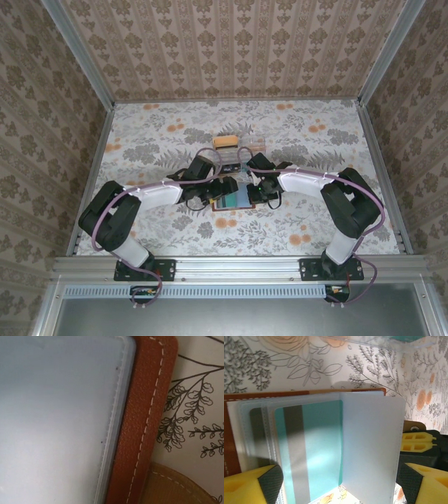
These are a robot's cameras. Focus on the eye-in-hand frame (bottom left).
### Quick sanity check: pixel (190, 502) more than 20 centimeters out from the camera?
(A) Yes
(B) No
B

